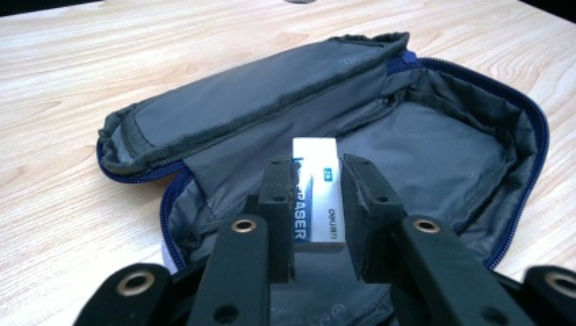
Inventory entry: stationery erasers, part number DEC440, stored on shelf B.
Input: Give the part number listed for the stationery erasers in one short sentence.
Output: The part number is DEC440.
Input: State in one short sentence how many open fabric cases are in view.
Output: There is one open fabric case.
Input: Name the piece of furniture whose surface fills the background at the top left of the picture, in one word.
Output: Table
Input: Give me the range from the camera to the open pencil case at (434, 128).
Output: Maybe 21.0cm.
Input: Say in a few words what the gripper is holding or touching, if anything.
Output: A boxy white eraser
